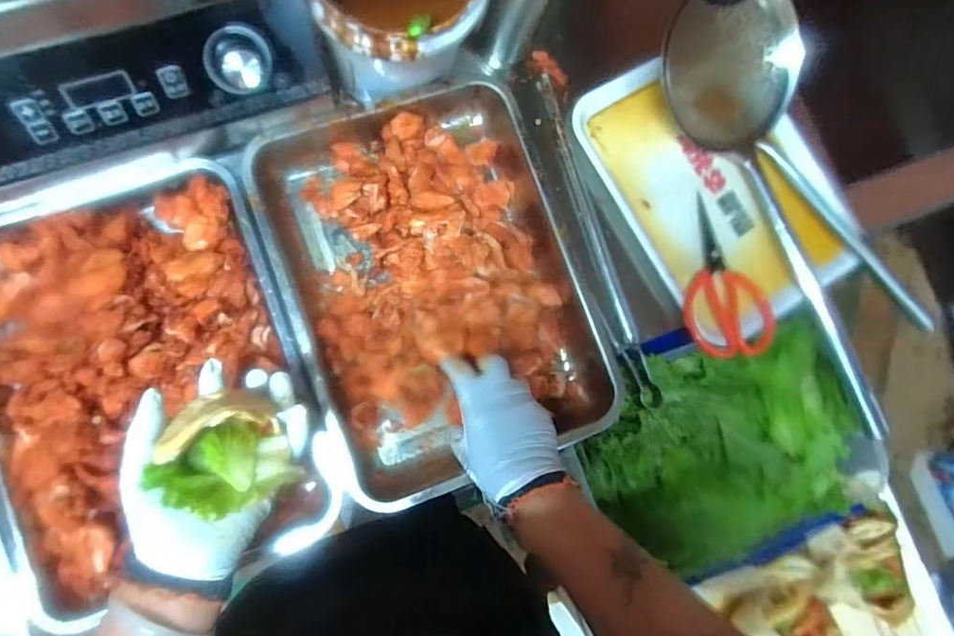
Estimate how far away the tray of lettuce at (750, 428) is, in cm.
64.9
